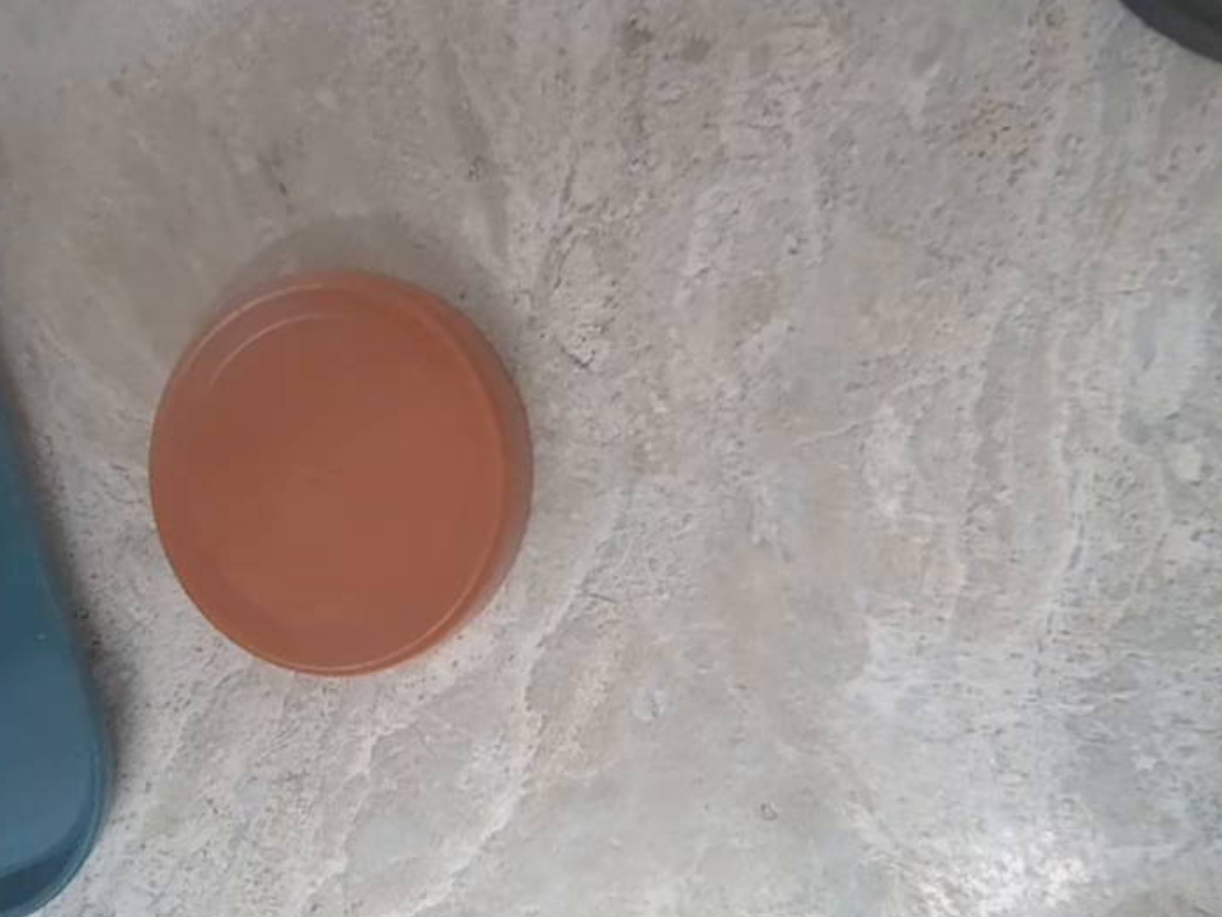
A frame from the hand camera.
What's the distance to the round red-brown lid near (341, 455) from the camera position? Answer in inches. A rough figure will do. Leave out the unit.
10
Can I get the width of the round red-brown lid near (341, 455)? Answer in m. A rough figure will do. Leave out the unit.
0.08
